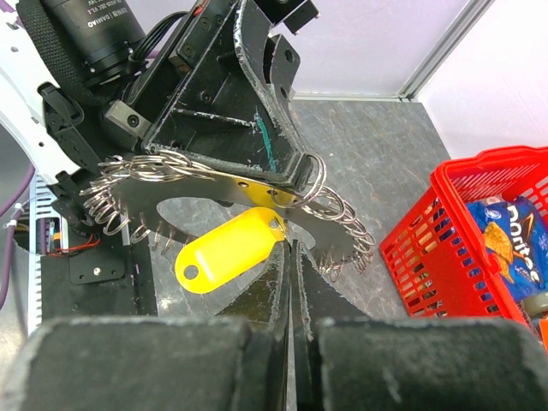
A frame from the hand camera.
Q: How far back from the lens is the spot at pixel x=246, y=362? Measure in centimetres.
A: 4.1 cm.
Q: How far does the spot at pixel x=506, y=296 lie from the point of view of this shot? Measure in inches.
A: 16.7 in.
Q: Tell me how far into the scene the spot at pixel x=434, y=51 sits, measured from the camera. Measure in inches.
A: 34.0 in.
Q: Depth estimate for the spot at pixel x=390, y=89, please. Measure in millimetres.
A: 968 mm.
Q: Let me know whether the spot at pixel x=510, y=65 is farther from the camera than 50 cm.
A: Yes.
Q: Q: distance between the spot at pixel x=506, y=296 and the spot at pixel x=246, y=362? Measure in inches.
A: 19.2 in.
